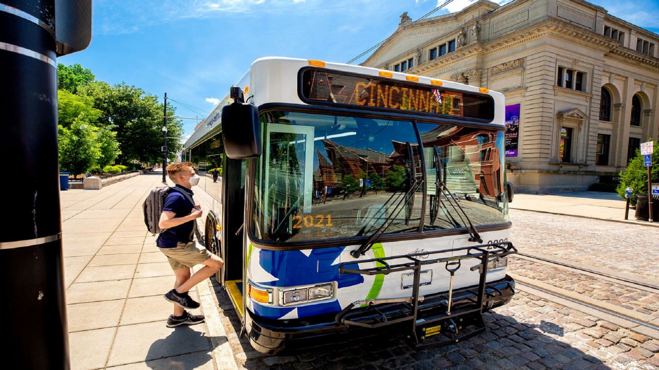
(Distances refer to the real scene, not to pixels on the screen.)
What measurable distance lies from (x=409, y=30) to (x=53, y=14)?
143 feet

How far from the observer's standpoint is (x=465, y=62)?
3291 centimetres

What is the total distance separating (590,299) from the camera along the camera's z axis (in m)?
4.96

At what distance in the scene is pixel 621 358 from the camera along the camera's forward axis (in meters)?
3.47

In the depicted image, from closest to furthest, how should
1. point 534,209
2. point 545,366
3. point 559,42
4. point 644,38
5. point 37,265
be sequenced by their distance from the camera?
point 37,265, point 545,366, point 534,209, point 559,42, point 644,38

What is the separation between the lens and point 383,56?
46.0 m

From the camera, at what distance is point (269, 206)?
281 cm

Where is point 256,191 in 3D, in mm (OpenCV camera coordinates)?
(-608, 58, 2863)

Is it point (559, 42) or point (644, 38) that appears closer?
point (559, 42)

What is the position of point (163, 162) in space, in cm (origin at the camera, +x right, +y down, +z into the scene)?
(-1382, -191, 2866)

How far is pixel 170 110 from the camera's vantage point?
191 ft

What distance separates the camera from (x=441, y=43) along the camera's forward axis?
36.0 meters

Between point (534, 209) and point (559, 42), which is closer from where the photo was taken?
point (534, 209)

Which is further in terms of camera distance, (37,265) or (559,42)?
(559,42)

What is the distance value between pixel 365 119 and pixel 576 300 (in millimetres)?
4325

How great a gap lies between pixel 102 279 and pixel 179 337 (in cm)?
258

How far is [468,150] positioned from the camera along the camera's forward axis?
3.66 m

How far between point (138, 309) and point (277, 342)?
2646mm

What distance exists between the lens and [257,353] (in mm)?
3420

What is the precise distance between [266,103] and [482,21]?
117 feet

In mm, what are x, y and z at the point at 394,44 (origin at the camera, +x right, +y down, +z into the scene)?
(8180, -17687, 43125)

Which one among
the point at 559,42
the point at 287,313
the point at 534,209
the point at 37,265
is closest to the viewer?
the point at 37,265

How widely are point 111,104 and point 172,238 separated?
5220 centimetres
